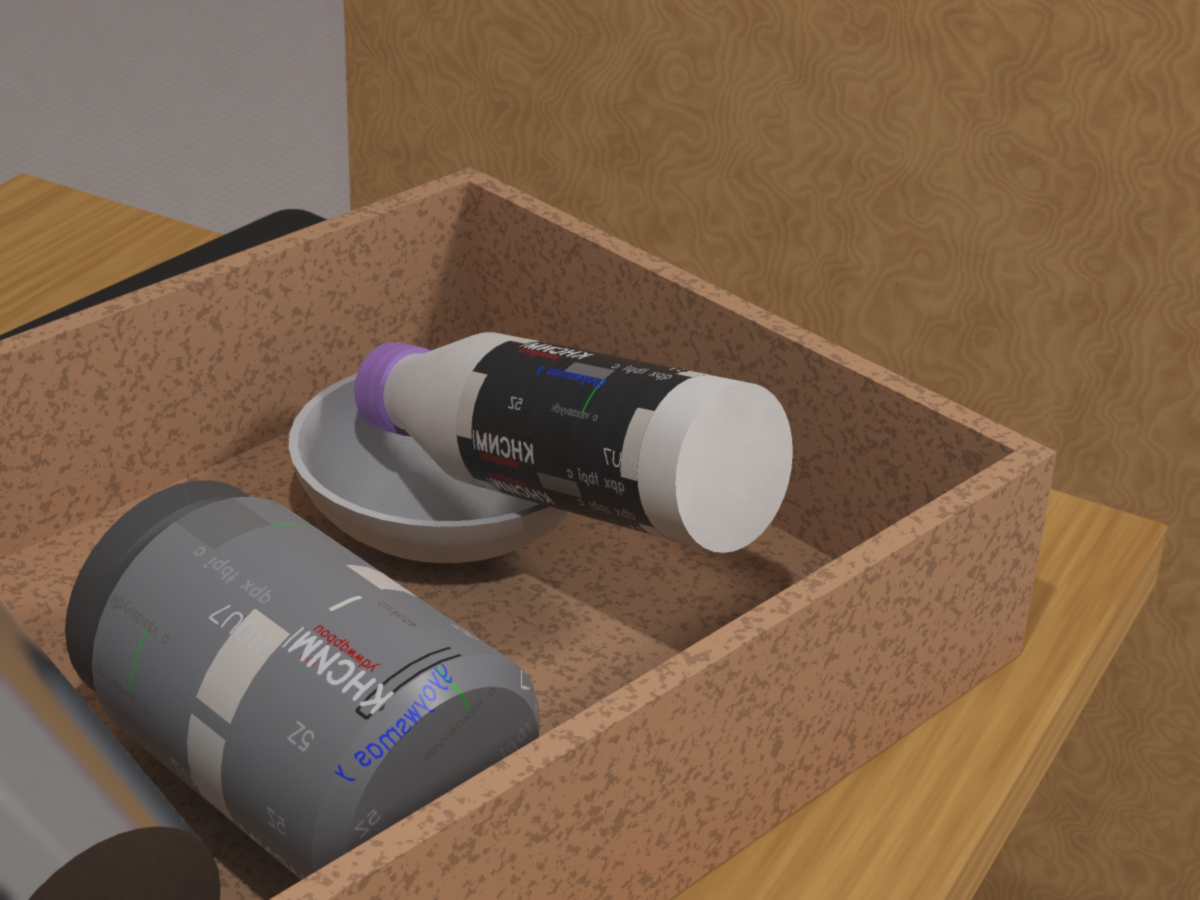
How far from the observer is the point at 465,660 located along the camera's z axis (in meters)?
0.534

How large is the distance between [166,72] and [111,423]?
2.266 meters

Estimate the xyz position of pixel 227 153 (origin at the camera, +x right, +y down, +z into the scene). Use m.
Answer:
(-0.464, -0.370, 2.659)

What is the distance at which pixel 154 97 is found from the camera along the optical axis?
279.7 cm

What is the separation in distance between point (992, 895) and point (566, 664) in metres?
0.630

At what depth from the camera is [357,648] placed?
0.534 meters

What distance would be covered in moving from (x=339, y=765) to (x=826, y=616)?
0.139m

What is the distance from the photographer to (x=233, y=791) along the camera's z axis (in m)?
0.542

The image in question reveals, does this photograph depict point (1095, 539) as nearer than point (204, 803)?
No

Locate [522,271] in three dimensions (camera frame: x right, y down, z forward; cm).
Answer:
(-2.8, -6.4, 76.9)

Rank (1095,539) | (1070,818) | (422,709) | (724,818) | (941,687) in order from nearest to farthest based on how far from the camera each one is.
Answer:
(422,709)
(724,818)
(941,687)
(1095,539)
(1070,818)

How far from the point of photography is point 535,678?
0.647 meters

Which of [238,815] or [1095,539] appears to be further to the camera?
[1095,539]

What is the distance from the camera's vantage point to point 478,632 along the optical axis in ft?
2.182

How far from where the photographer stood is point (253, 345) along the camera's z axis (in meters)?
0.730

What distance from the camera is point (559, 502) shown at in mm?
640

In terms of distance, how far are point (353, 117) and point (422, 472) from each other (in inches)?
19.25
